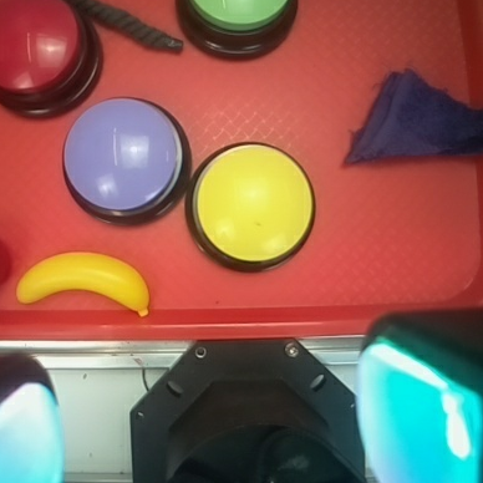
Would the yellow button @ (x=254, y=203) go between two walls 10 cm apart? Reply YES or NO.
YES
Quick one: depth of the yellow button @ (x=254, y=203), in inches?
It's about 9.8 in away.
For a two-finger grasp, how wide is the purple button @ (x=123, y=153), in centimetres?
That'd be about 7.7 cm.
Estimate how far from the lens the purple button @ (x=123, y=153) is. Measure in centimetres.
Maybe 25.2 cm.
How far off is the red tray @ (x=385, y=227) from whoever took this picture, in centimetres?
Around 28.4 cm.
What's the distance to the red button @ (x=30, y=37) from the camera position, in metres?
Roughly 0.252 m.
